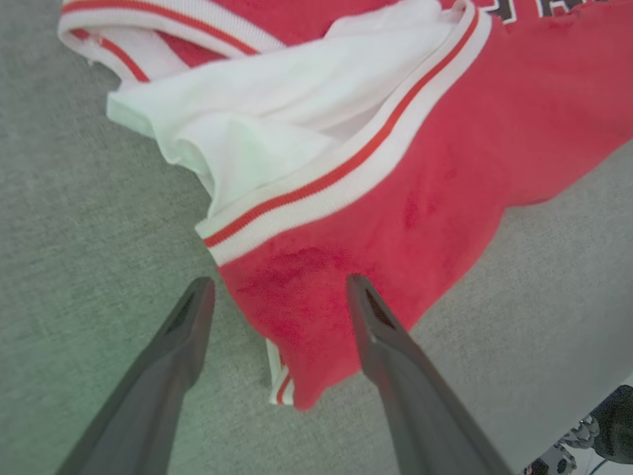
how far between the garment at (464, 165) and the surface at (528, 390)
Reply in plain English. Close to 138 mm.
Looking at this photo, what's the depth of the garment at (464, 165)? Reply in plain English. Maybe 157 mm.
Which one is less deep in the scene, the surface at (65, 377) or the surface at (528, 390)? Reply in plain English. The surface at (65, 377).
